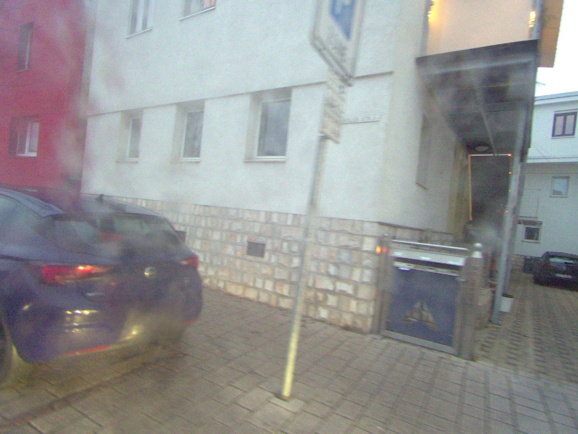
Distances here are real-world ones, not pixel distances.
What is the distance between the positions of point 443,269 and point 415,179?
6.55ft

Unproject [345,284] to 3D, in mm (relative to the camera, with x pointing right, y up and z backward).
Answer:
(794, -910, -5044)

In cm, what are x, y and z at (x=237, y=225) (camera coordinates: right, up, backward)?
(-89, -15, -616)

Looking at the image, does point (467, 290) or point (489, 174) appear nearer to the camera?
point (467, 290)

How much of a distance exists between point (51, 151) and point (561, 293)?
1773 cm

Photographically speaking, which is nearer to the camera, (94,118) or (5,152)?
(94,118)

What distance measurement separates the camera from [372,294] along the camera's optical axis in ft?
16.0

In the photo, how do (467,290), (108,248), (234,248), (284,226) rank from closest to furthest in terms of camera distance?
(108,248)
(467,290)
(284,226)
(234,248)

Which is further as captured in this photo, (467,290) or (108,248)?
(467,290)

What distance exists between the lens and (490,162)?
35.0 ft

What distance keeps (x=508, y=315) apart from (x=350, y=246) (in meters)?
4.89

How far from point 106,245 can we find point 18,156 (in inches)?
437

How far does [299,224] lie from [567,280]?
1491 centimetres

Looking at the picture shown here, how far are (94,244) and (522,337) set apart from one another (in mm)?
6473

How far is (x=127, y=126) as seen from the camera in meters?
8.40

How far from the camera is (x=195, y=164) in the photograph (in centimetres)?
682

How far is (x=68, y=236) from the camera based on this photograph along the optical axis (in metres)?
2.57

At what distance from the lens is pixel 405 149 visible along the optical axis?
552 centimetres

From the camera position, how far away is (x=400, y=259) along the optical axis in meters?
4.86

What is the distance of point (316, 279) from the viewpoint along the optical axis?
5.30m

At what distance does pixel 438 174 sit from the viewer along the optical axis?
7.70 metres

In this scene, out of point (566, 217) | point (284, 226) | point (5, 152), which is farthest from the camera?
point (566, 217)

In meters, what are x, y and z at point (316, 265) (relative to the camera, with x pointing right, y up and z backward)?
(0.41, -0.70, -5.30)
